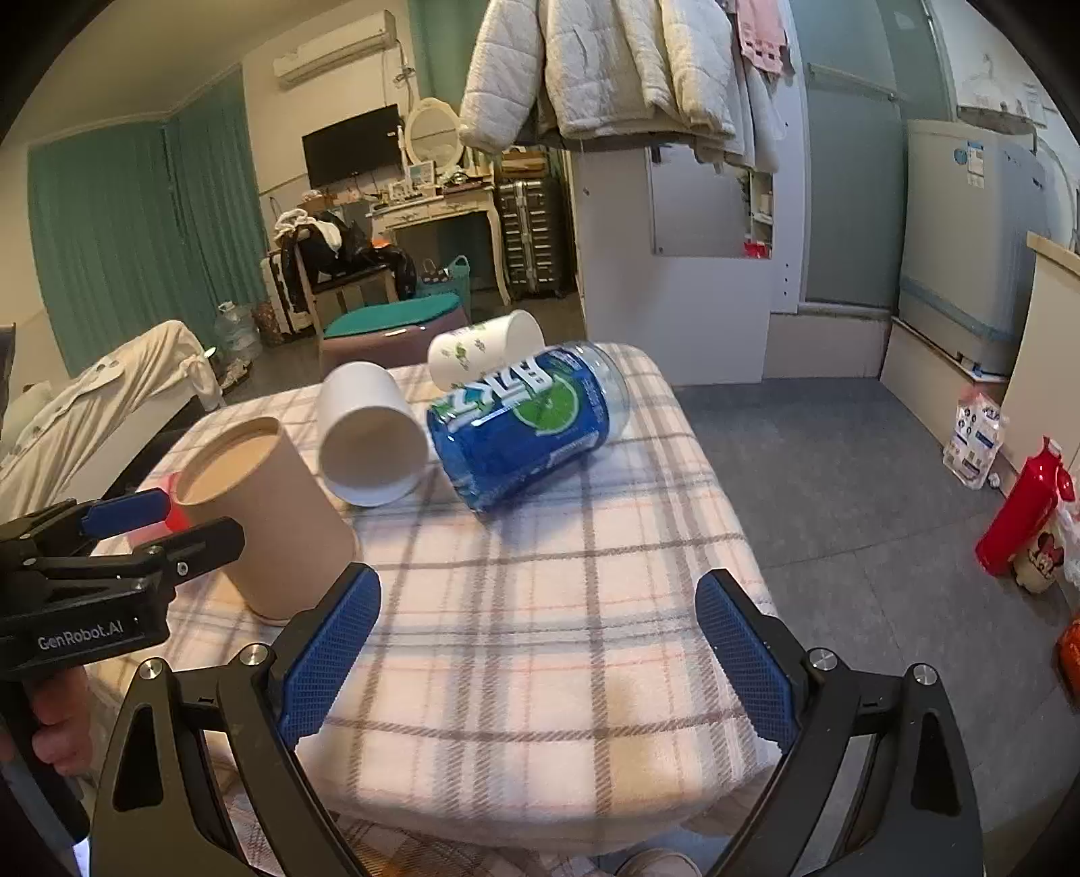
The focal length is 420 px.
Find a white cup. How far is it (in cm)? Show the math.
Pixel: (463, 354)
Edge pixels: (429, 368), (538, 325)
Size in the image = sqrt((538 - 429)**2 + (368 - 325)**2) = 117 px
Physical size ~ 9.7 cm
Depth = focal length * physical size / size in the image = 420 * 9.7 / 117 = 34.8 cm
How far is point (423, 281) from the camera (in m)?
1.845
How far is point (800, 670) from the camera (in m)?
0.061
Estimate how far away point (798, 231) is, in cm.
100.2
